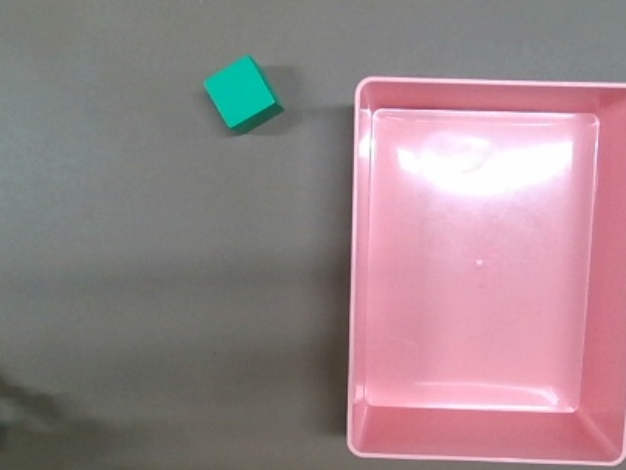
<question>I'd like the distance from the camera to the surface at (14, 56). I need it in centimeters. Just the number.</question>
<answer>63.0</answer>
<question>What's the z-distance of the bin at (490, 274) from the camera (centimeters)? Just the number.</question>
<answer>57.8</answer>
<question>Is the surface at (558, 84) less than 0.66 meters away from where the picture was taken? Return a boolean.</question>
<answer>true</answer>
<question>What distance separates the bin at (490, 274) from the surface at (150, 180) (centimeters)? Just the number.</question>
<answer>35.2</answer>
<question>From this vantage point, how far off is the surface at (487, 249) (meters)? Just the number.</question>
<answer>0.577</answer>
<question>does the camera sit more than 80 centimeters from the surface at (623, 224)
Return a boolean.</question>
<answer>false</answer>
